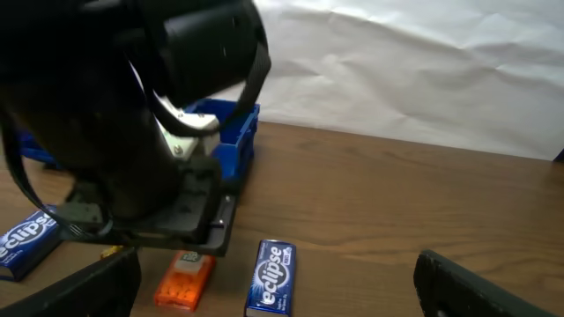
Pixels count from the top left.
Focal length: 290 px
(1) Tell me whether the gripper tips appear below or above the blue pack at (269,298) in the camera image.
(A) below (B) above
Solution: B
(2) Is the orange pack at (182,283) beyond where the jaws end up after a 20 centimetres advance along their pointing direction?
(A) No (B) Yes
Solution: A
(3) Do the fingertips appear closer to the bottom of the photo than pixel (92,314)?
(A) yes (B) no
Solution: B
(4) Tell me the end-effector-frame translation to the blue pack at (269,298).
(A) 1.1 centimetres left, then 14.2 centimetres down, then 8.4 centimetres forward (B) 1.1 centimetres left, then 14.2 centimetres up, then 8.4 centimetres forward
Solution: A
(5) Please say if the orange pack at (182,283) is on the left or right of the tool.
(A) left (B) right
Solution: A
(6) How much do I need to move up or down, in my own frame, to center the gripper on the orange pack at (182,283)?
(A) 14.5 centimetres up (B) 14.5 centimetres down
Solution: B
